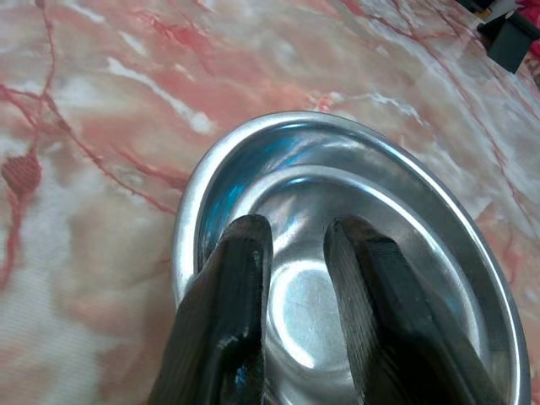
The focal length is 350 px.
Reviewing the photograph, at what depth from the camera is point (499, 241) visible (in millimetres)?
285

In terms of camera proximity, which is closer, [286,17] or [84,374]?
[84,374]

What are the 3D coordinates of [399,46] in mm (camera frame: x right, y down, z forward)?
(155, -193, 422)

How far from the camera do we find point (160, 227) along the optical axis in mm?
154

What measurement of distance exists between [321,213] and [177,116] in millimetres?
99

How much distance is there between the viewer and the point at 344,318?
3.30 inches

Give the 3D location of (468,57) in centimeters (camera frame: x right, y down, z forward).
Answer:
(30.7, -22.8, 53.7)

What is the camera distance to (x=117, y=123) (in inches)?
6.93

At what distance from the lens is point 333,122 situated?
174 millimetres

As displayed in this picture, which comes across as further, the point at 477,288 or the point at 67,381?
the point at 477,288

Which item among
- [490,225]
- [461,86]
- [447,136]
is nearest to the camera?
[490,225]

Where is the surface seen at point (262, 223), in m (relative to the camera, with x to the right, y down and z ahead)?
(-0.003, 0.006, 0.096)

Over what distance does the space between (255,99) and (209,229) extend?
4.89 inches

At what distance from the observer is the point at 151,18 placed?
0.762 ft

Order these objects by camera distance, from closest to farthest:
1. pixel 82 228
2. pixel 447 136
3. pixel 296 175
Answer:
pixel 82 228
pixel 296 175
pixel 447 136

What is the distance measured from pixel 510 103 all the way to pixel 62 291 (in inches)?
23.64

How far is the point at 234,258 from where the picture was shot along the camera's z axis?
0.232ft

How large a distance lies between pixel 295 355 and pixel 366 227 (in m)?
0.079

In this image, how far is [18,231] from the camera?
0.423ft

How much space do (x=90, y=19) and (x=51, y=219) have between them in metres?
0.140

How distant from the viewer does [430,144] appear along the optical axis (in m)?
0.319

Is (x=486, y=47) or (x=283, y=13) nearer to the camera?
(x=283, y=13)

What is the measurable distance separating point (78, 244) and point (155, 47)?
0.143 m
